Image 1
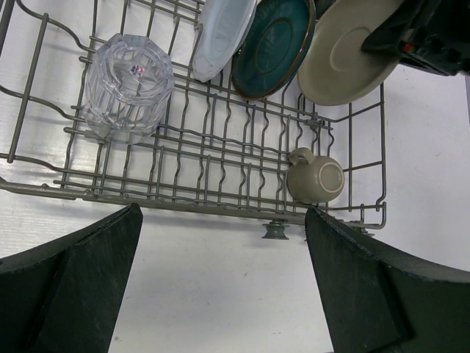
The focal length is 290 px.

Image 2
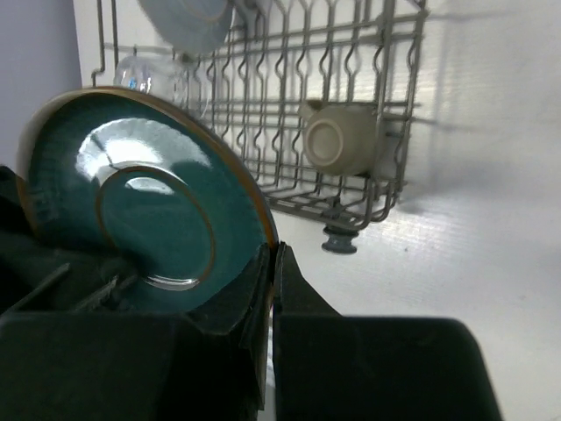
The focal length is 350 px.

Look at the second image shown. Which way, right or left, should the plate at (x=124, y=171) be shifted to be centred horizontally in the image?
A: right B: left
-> A
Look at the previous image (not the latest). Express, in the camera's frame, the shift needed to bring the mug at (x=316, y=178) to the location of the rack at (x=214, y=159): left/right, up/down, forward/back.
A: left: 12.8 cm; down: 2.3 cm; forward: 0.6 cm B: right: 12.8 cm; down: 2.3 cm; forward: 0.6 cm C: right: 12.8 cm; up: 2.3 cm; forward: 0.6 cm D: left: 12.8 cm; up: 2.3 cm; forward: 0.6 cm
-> D
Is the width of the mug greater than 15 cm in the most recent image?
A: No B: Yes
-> A
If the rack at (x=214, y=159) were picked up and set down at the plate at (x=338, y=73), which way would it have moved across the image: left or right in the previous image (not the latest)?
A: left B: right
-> B
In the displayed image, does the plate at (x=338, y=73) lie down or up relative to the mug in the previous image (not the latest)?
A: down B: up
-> B
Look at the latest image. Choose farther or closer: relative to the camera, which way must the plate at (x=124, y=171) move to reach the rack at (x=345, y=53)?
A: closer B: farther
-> B
